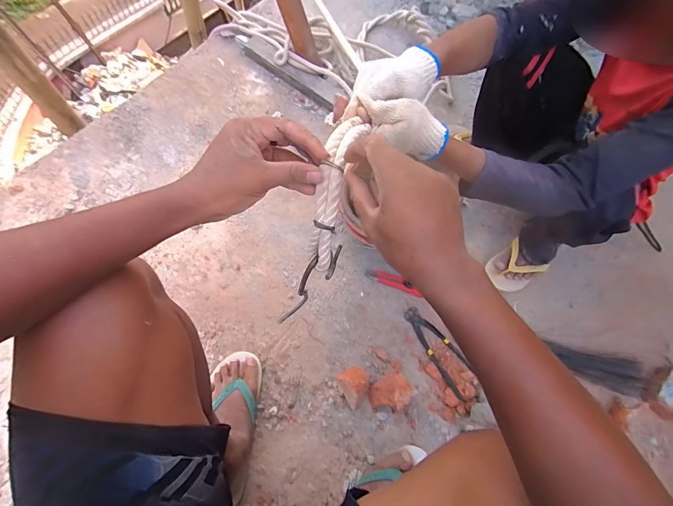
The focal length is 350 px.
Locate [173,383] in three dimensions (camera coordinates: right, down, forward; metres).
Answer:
(-0.176, 0.141, 0.374)

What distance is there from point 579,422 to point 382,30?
116.9 centimetres

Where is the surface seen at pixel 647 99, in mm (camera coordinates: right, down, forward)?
(444, -218, 495)

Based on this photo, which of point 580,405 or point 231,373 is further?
point 231,373

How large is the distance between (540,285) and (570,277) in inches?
3.18

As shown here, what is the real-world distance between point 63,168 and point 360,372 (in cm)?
92.0

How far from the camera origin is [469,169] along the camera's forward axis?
475 mm

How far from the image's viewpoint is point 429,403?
2.444 feet

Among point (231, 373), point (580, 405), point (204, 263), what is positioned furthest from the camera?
point (204, 263)

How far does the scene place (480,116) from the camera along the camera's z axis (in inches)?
30.44

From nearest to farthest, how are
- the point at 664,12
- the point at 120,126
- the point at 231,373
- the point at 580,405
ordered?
the point at 580,405
the point at 664,12
the point at 231,373
the point at 120,126

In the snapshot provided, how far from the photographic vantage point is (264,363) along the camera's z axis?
2.468ft

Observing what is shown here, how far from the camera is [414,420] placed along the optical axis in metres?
0.734

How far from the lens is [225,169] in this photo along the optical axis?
30.5 cm

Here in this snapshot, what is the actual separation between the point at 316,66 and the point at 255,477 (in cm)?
103.4

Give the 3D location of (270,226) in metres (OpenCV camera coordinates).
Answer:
(-0.166, -0.068, 0.873)

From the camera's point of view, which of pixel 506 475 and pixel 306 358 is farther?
pixel 306 358

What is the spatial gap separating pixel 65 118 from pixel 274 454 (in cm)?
113.9

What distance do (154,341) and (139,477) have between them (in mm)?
132

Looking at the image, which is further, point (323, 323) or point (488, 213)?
point (488, 213)

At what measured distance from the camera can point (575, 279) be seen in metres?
0.823

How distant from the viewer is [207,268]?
82.9 centimetres

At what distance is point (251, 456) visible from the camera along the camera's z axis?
689 mm
